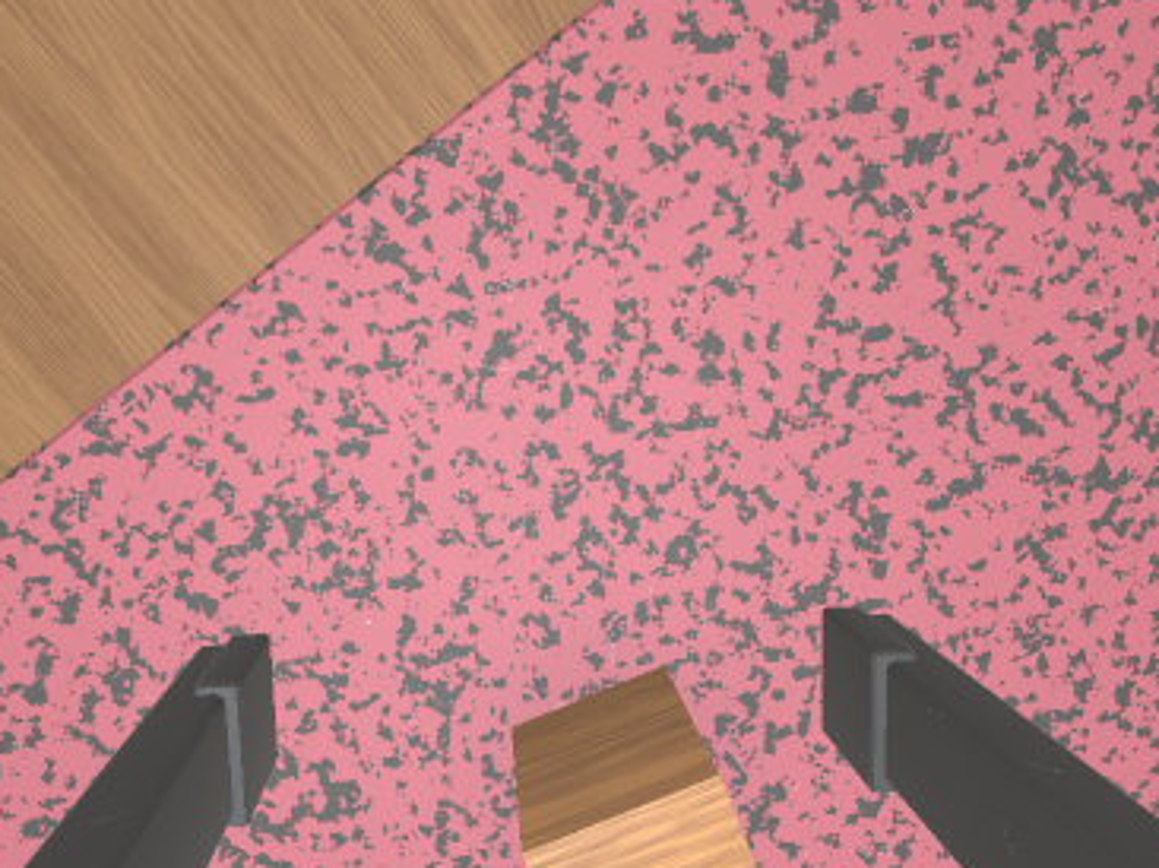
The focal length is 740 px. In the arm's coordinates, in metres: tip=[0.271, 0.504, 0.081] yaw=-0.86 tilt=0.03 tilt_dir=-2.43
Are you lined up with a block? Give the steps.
Block: pixel (638, 841)
Spot straight below the gripper: (519, 517)
Error right in the picture ≈ 0.023 m
Error up in the picture ≈ -0.064 m
Picture right, in the arm's axes = (cos(yaw), sin(yaw)) = (cos(-0.86), sin(-0.86)) = (0.652, -0.758)
Picture up, in the arm's axes = (-sin(yaw), cos(yaw)) = (0.758, 0.652)
Move = error right · picture right + error up · picture up = 0.023 · (0.652, -0.758) + (-0.064) · (0.758, 0.652) = (-0.034, -0.059) m
Target = tip + move = (0.271, 0.504) + (-0.034, -0.059) = (0.237, 0.445) m
Length of the move = √((-0.034)² + (-0.059)²) = 0.068 m
Lined up (within 0.02 m)? 0.068 ≥ 0.02, so no
